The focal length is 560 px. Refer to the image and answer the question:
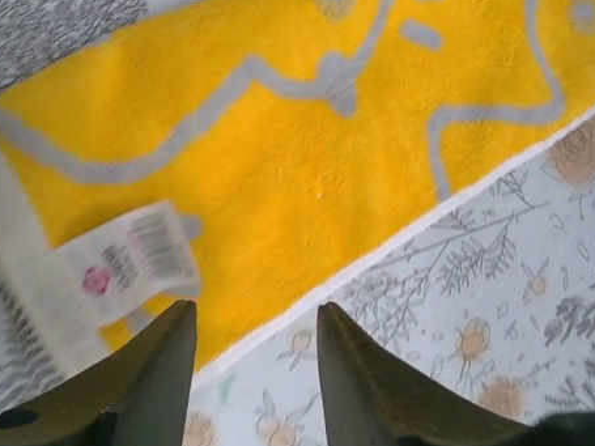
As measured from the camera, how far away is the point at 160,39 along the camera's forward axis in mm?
197

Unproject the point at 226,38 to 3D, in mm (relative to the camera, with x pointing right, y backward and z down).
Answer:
(-26, -207, -67)

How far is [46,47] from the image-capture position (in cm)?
19.0

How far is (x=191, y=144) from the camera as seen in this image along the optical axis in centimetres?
20.3

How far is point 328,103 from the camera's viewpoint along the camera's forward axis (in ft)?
0.741

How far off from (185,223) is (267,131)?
47 millimetres

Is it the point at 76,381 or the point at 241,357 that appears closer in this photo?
the point at 76,381

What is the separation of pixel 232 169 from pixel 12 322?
3.70 inches

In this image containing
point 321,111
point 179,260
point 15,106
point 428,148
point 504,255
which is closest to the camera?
point 15,106

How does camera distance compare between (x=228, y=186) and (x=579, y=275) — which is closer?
(x=228, y=186)

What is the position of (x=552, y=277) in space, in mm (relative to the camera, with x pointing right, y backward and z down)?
(129, -292, 28)

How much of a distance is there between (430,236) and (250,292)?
93 millimetres

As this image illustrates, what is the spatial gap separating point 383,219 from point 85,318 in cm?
12.4

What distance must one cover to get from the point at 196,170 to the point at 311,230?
51mm

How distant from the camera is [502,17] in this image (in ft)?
0.859

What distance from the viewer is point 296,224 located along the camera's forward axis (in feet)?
0.724

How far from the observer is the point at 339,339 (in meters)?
0.113

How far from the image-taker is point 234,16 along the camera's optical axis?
0.682 feet

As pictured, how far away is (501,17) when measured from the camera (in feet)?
0.858

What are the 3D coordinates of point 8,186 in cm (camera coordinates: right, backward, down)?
(-9.7, -18.2, -1.2)

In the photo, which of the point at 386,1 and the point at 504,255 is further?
the point at 504,255

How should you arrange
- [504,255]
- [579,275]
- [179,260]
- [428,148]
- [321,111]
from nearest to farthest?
[179,260] → [321,111] → [428,148] → [504,255] → [579,275]

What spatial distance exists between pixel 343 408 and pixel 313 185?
135mm
